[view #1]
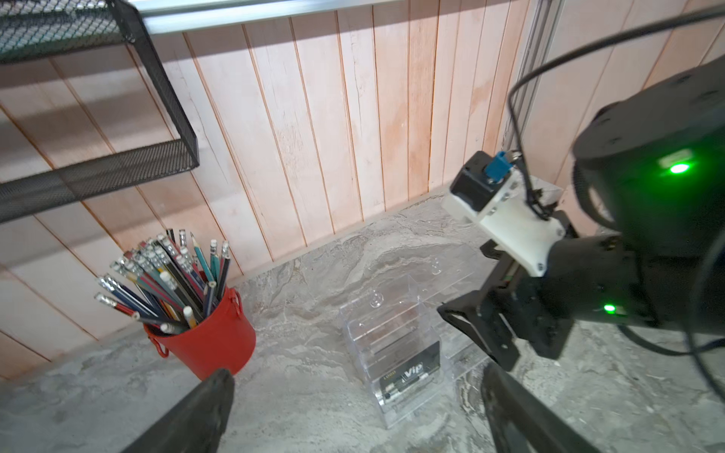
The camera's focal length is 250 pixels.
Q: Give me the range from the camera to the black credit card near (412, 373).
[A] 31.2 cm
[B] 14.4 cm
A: A
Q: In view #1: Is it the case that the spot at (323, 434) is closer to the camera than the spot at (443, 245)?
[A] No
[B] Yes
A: B
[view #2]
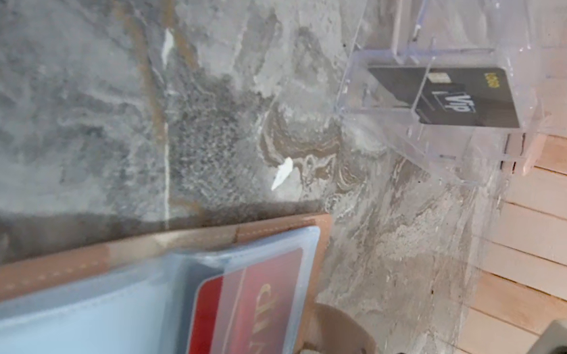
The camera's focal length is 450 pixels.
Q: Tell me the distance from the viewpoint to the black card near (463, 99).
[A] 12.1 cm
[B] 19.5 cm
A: B
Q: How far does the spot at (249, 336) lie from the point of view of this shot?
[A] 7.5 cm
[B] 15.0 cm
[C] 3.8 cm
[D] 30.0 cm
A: B
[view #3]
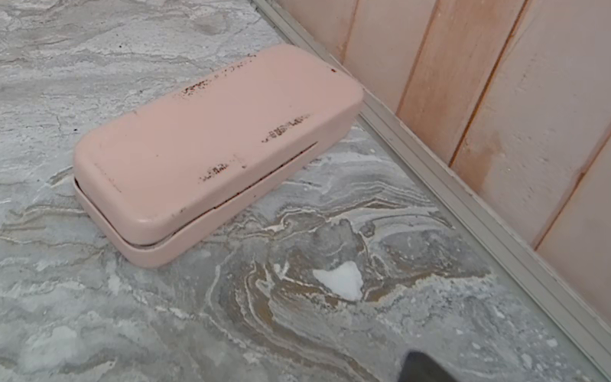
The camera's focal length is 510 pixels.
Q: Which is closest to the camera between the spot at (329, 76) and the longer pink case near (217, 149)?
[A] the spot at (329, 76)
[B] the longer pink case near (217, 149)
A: B
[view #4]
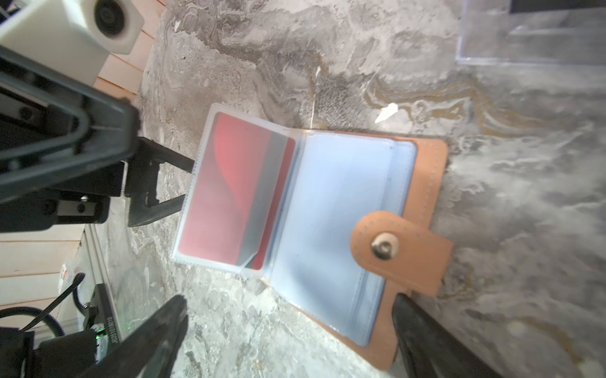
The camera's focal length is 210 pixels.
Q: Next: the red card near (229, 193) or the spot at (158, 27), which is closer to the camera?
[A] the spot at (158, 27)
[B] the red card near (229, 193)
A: B
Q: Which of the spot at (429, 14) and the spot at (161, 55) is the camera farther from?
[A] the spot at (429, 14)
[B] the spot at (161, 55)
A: B
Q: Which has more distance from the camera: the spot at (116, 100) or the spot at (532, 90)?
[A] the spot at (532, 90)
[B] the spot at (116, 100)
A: A
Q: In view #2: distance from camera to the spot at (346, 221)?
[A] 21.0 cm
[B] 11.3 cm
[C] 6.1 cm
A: A
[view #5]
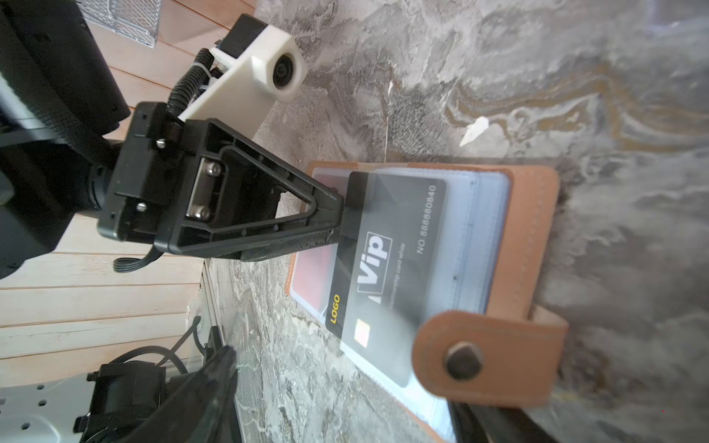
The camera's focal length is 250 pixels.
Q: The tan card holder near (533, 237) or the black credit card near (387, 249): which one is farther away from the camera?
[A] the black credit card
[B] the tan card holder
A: A
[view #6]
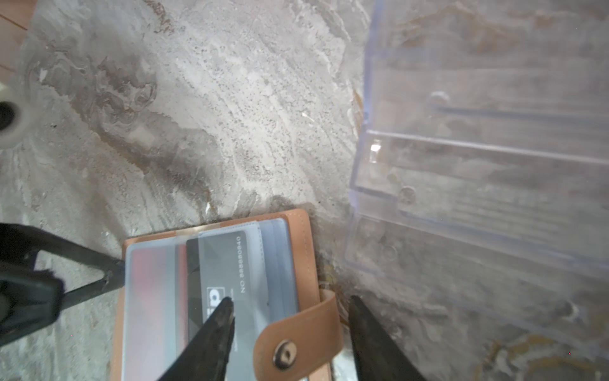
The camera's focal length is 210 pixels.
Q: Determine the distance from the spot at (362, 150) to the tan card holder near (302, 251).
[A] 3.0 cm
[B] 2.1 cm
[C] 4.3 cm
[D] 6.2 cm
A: D
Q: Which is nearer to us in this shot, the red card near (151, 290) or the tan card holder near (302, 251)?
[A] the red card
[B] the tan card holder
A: B
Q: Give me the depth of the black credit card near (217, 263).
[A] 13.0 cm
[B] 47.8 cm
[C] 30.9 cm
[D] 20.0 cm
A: A
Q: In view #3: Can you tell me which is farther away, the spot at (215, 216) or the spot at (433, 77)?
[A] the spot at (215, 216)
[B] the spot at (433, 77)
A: B
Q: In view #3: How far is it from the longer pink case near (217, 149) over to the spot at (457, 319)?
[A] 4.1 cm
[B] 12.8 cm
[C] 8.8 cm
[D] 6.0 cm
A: B
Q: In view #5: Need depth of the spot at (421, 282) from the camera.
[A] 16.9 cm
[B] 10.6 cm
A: B
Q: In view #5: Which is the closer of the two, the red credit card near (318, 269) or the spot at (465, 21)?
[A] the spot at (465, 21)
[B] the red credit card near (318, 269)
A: A
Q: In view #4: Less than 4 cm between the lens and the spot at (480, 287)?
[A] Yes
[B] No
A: B
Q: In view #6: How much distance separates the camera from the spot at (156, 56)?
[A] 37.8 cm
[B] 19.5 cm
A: B
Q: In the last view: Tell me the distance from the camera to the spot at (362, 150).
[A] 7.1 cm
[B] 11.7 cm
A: B
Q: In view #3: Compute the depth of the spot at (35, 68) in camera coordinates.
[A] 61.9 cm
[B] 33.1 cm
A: B
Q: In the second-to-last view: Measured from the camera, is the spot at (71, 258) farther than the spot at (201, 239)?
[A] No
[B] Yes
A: B
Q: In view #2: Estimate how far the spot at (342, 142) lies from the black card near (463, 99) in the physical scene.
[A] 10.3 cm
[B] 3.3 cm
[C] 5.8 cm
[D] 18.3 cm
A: C
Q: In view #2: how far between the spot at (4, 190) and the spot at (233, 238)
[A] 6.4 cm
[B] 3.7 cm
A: A
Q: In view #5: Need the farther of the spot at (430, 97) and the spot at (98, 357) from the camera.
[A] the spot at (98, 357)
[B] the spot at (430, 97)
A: A
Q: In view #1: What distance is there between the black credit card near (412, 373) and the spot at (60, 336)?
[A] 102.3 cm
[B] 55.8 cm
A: B
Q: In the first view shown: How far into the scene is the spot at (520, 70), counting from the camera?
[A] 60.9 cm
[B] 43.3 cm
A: A
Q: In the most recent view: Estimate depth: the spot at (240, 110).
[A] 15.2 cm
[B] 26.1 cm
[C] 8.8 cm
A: A
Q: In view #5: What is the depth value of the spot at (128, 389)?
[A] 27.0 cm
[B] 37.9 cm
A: A
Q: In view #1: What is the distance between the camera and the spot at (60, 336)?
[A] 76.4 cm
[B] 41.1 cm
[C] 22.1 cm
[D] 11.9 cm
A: B
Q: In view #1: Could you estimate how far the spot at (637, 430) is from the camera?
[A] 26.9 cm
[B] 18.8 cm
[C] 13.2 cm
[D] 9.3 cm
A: A
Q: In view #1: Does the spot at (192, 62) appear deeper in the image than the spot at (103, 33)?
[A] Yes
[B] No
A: A
